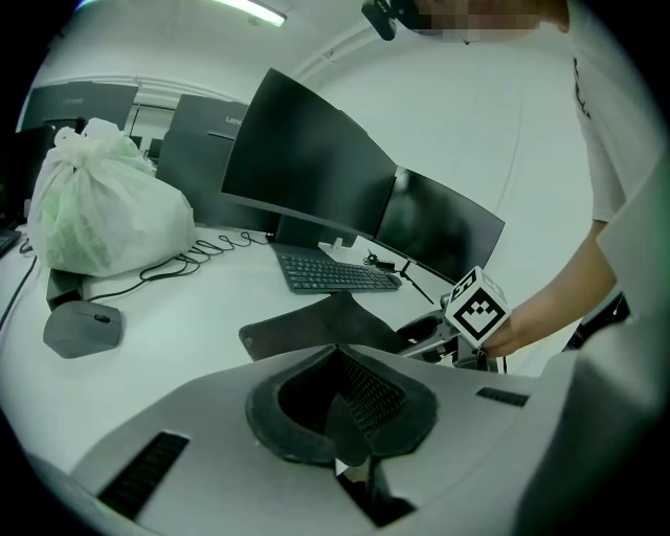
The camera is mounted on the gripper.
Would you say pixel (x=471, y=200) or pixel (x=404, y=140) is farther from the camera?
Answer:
It's pixel (x=404, y=140).
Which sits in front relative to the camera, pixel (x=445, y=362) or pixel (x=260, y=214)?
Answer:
pixel (x=445, y=362)
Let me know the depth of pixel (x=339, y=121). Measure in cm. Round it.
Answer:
34 cm, roughly.
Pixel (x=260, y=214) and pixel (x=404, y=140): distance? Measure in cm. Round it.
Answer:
approx 107 cm
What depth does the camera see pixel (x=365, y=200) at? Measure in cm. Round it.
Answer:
I'd say 53 cm.
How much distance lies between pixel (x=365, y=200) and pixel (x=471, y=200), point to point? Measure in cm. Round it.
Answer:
roughly 47 cm
